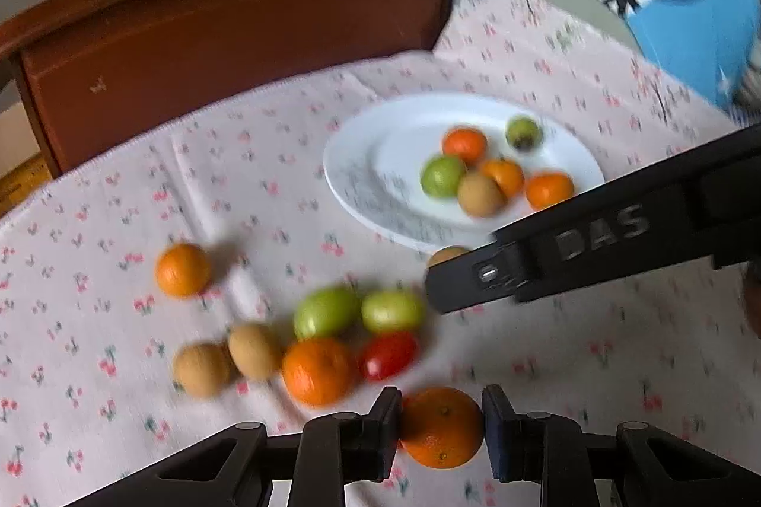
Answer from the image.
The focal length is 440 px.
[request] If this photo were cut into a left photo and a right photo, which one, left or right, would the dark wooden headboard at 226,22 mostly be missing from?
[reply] Right
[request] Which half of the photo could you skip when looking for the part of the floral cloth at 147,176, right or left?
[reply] Right
